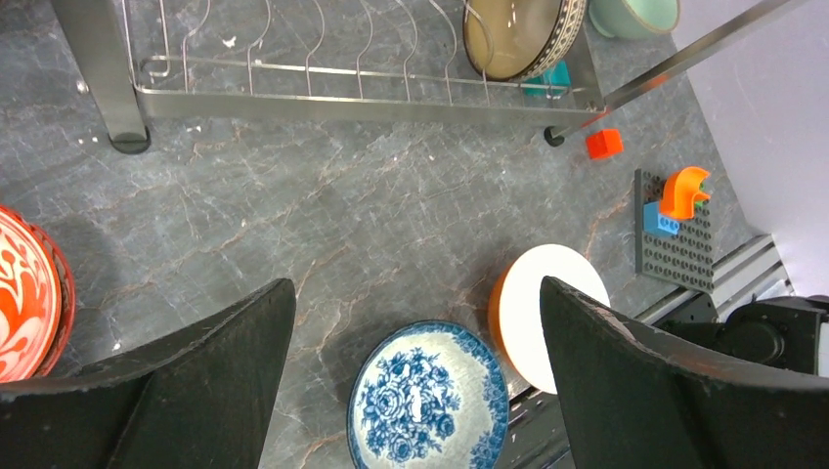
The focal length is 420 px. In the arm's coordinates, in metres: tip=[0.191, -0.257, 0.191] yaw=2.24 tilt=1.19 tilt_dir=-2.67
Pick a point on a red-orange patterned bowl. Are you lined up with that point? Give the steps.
Red-orange patterned bowl: pixel (29, 283)
Where the gripper would land, going straight down: (308, 319)
Error right in the picture ≈ -0.149 m
Error up in the picture ≈ 0.012 m
Picture right, in the arm's axes = (cos(yaw), sin(yaw)) = (cos(2.24), sin(2.24)) = (-0.620, 0.784)
Picture up, in the arm's axes = (-sin(yaw), cos(yaw)) = (-0.784, -0.620)
Move = error right × picture right + error up × picture up = -0.149 × (-0.620, 0.784) + 0.012 × (-0.784, -0.620) = (0.083, -0.124) m
Goal = tip + move = (0.191, -0.257) + (0.083, -0.124) = (0.274, -0.381) m
Distance to move = √(0.083² + (-0.124)²) = 0.149 m
Lined up (within 0.02 m)? 0.149 ≥ 0.02, so no
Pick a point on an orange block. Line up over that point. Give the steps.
Orange block: pixel (605, 146)
Where the gripper would land, going straight down: (308, 319)
Error right in the picture ≈ 0.300 m
Error up in the picture ≈ 0.189 m
Picture right, in the arm's axes = (cos(yaw), sin(yaw)) = (cos(2.24), sin(2.24)) = (-0.620, 0.784)
Picture up, in the arm's axes = (-sin(yaw), cos(yaw)) = (-0.784, -0.620)
Move = error right × picture right + error up × picture up = 0.300 × (-0.620, 0.784) + 0.189 × (-0.784, -0.620) = (-0.334, 0.118) m
Goal = tip + move = (0.191, -0.257) + (-0.334, 0.118) = (-0.143, -0.139) m
Distance to move = √((-0.334)² + 0.118²) = 0.354 m
Already lined up (within 0.02 m)? 0.354 ≥ 0.02, so no
